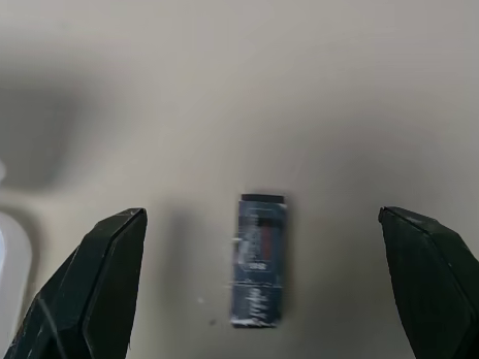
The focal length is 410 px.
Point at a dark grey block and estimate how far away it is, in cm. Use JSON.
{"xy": [259, 260], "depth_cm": 12.7}
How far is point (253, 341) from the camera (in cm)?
13.5
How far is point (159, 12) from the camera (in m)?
0.15
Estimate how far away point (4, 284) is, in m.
0.13
